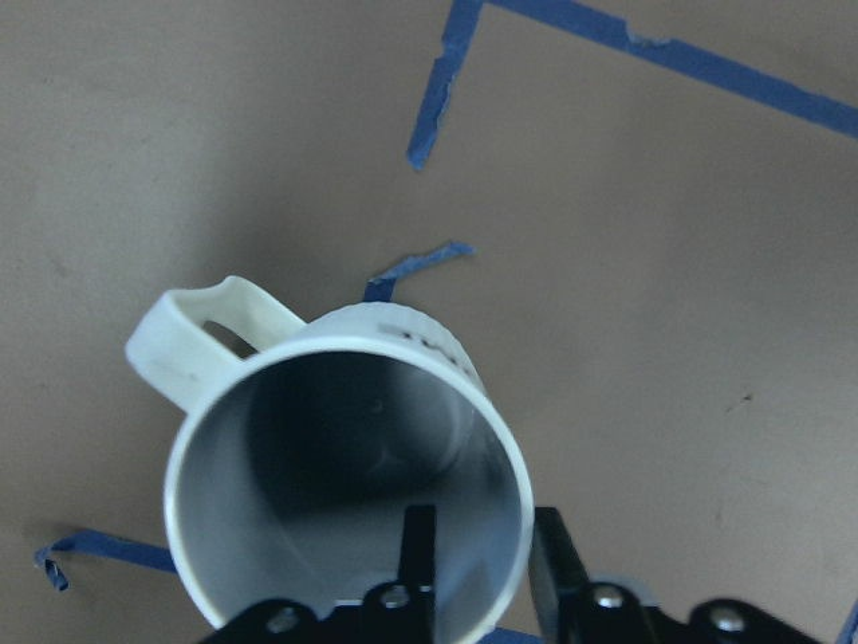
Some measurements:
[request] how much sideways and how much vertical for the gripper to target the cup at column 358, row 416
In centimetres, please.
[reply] Left by 4.0 centimetres; up by 1.5 centimetres
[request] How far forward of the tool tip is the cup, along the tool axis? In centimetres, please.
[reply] Around 7.5 centimetres
